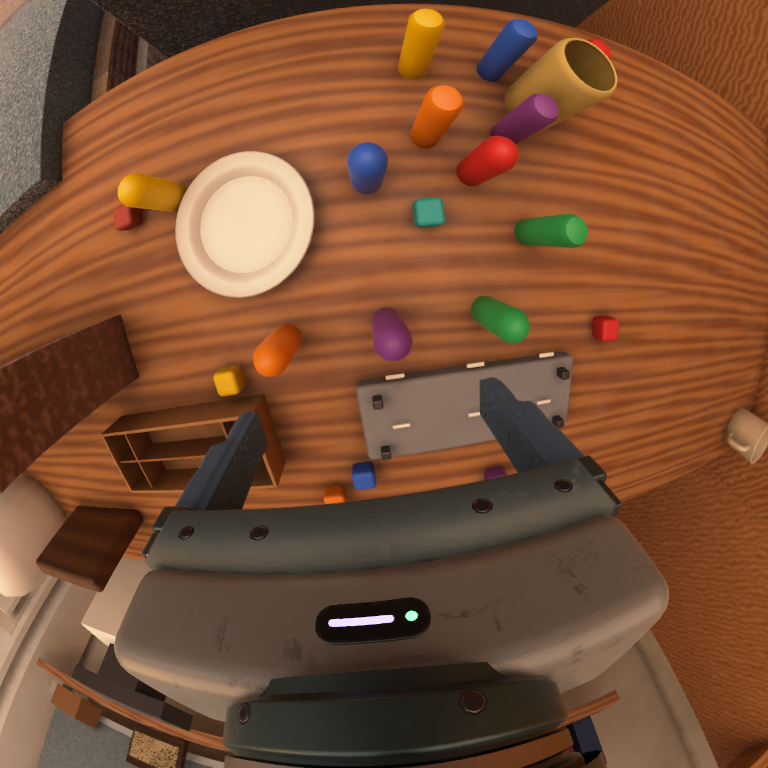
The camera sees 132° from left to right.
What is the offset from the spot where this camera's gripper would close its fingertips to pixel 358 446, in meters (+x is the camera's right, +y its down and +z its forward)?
(-0.022, 0.057, 0.212)

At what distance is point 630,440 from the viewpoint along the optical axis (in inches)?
16.00

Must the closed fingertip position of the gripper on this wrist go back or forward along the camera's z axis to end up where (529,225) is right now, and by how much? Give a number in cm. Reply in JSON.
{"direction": "forward", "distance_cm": 9.6}

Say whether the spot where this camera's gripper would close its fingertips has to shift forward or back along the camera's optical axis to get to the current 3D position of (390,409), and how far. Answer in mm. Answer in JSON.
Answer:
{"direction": "forward", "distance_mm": 171}

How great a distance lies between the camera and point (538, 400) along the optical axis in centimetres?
34.1

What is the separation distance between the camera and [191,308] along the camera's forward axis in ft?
0.989

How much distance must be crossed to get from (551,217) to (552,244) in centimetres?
2.3

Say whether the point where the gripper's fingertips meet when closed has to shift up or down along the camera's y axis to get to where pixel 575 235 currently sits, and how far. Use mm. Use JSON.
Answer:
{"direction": "up", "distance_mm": 128}

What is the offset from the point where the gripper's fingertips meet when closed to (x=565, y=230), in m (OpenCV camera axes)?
(0.144, -0.131, 0.045)

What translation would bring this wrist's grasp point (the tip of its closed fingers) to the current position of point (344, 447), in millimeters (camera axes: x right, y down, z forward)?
(-38, 58, 212)

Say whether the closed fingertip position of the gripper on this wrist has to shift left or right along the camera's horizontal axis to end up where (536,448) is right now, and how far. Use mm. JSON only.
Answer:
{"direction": "right", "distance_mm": 58}

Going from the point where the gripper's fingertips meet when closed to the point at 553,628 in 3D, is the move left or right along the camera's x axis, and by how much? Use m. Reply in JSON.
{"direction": "right", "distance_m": 0.033}

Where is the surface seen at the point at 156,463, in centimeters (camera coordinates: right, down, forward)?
(-29.6, 10.4, 35.5)

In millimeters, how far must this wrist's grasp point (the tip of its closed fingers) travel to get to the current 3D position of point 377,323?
125

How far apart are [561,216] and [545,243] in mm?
36

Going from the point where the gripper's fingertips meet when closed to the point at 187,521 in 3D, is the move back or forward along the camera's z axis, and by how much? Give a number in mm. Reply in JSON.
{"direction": "back", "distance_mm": 93}

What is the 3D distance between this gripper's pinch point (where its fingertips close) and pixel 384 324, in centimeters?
10.6

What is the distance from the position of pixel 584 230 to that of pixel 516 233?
90mm

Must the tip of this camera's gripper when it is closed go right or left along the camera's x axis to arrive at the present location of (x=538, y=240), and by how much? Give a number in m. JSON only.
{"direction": "right", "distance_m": 0.143}

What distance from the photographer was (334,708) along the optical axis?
26 millimetres
